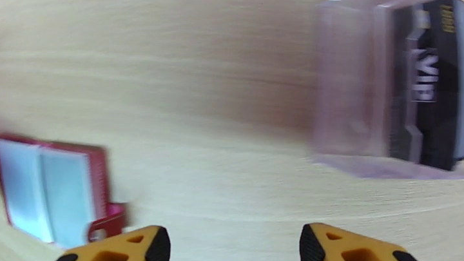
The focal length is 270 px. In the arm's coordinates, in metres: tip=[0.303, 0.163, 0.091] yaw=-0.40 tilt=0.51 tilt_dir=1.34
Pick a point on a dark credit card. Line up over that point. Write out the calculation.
Dark credit card: pixel (432, 89)
Going straight down, the gripper lands at: (247, 181)
Gap right in the picture ≈ 0.103 m
Gap up in the picture ≈ 0.058 m
Picture right, in the arm's axes = (cos(yaw), sin(yaw)) = (cos(-0.40), sin(-0.40)) = (0.921, -0.389)
Picture up, in the arm's axes = (-sin(yaw), cos(yaw)) = (0.389, 0.921)
Move = gap right * picture right + gap up * picture up = 0.103 * (0.921, -0.389) + 0.058 * (0.389, 0.921) = (0.117, 0.013) m
Target = tip + move = (0.303, 0.163) + (0.117, 0.013) = (0.420, 0.176) m
Distance to move = sqrt(0.117^2 + 0.013^2) = 0.118 m
Already lined up (within 0.02 m)? 0.118 >= 0.02, so no
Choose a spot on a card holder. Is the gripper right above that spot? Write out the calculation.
Card holder: pixel (48, 192)
Going straight down, the gripper lands at: (247, 181)
Gap right in the picture ≈ -0.168 m
Gap up in the picture ≈ -0.023 m
Picture right, in the arm's axes = (cos(yaw), sin(yaw)) = (cos(-0.40), sin(-0.40)) = (0.921, -0.389)
Picture up, in the arm's axes = (-sin(yaw), cos(yaw)) = (0.389, 0.921)
Move = gap right * picture right + gap up * picture up = -0.168 * (0.921, -0.389) + (-0.023) * (0.389, 0.921) = (-0.164, 0.044) m
Target = tip + move = (0.303, 0.163) + (-0.164, 0.044) = (0.139, 0.207) m
Distance to move = sqrt((-0.164)^2 + 0.044^2) = 0.170 m
Lined up (within 0.02 m)? 0.170 >= 0.02, so no
